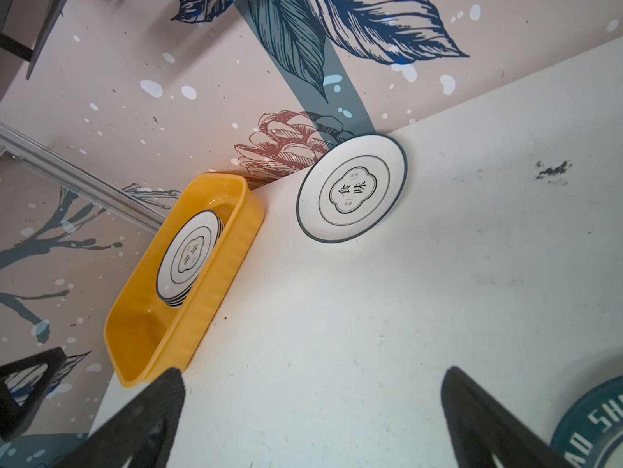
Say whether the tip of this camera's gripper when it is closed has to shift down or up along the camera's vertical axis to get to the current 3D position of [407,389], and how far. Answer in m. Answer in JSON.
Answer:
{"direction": "down", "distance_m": 0.086}

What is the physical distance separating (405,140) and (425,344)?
265mm

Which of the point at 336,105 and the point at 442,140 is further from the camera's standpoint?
the point at 336,105

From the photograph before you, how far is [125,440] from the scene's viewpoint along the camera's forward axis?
0.067 meters

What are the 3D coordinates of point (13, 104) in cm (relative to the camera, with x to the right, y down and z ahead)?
(-54.4, -22.2, 47.9)

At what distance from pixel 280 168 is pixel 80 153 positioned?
44.2cm

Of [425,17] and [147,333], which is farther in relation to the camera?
[147,333]

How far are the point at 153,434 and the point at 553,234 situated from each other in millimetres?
313

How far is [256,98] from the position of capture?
16.41 inches

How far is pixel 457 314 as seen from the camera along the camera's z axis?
0.821ft

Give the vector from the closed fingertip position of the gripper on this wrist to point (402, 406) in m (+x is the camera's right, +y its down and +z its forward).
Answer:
(0.084, 0.099, 0.147)

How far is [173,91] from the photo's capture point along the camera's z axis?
1.394ft

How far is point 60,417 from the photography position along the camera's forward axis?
0.534 metres

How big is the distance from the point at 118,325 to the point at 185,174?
315 millimetres

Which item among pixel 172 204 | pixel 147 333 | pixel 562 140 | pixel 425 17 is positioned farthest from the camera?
pixel 172 204

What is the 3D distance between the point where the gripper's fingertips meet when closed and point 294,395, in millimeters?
247

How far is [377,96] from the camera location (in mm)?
387

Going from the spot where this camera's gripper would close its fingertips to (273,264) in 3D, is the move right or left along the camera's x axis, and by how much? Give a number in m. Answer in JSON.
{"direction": "left", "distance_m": 0.061}

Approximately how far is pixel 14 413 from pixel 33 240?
1.477 feet

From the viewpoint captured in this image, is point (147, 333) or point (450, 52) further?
point (147, 333)

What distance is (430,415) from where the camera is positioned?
0.229 meters

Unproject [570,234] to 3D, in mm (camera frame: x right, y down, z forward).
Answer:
(227, 0, 228)

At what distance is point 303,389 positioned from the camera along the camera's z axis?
0.304 m

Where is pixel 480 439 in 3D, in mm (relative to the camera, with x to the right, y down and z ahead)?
(48, 54, 74)

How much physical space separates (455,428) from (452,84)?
397 mm

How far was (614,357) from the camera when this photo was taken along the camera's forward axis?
0.184 m

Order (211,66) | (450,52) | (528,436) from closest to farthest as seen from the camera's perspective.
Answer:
1. (528,436)
2. (450,52)
3. (211,66)
